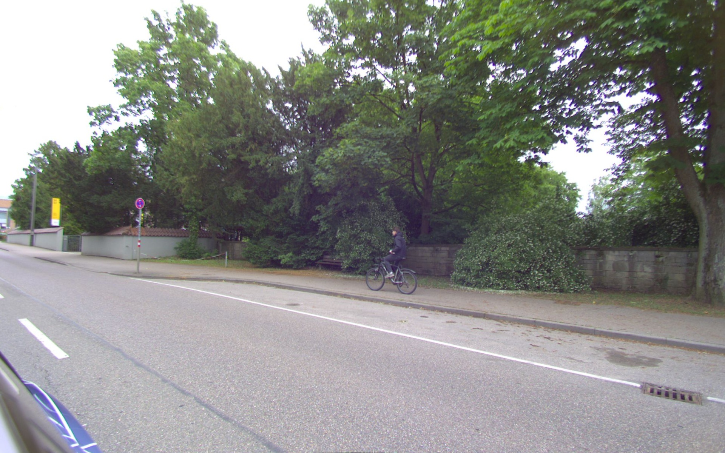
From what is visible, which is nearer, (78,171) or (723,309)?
(723,309)

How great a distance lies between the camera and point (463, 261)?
40.4 ft

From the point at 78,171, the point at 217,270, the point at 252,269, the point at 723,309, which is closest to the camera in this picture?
the point at 723,309

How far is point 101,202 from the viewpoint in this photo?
23222 mm

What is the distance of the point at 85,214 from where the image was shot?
26154mm

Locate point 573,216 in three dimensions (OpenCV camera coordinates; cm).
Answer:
(789, -32, 1373)

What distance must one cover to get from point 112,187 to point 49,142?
128 ft

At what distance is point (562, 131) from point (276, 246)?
12784 mm

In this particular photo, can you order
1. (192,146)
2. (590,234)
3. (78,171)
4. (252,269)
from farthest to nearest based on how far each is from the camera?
(78,171) > (252,269) > (192,146) > (590,234)

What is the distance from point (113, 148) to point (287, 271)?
42.4ft

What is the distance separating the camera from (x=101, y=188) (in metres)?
23.5

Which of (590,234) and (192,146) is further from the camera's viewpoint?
(192,146)

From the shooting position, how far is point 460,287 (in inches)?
473

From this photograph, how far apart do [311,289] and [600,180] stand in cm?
7920

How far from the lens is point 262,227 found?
1838 centimetres

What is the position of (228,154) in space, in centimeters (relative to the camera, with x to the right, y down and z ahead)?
(-554, -296, 1629)

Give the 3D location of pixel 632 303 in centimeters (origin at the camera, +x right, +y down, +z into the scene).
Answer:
(667, 185, 912)

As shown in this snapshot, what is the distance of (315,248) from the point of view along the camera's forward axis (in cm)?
1790

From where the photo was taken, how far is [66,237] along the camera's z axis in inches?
1379

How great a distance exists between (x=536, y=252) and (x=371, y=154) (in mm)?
5574

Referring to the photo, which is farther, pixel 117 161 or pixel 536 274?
pixel 117 161

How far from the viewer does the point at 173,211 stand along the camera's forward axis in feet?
86.1

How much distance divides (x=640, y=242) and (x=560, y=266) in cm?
418
